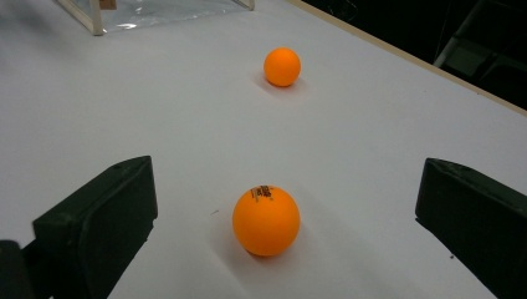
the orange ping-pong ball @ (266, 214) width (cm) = 3.8
